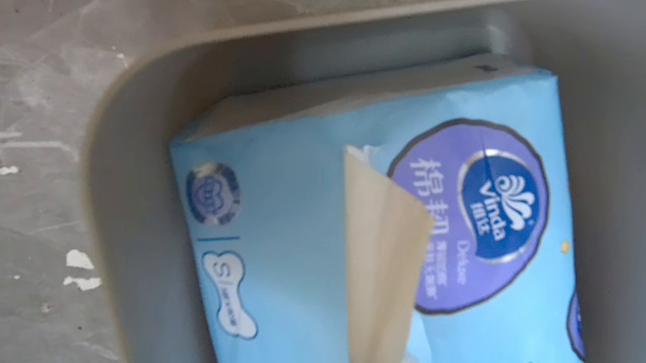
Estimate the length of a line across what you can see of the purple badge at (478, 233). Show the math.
Physical span ≈ 4.3 cm
Edges: (454, 119), (492, 296)
Span in pixels = √((492 − 454)² + (296 − 119)²) = 181 px
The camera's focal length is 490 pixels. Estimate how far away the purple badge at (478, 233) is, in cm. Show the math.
Distance from the camera = focal length × physical span ÷ span in pixels = 490 × 4.3 ÷ 181 = 11.6 cm
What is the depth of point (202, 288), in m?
0.118
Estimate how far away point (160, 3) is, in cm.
16.1
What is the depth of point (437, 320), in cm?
12.1
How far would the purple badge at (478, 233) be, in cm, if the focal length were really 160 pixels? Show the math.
Distance from the camera = focal length × physical span ÷ span in pixels = 160 × 4.3 ÷ 181 = 3.8 cm
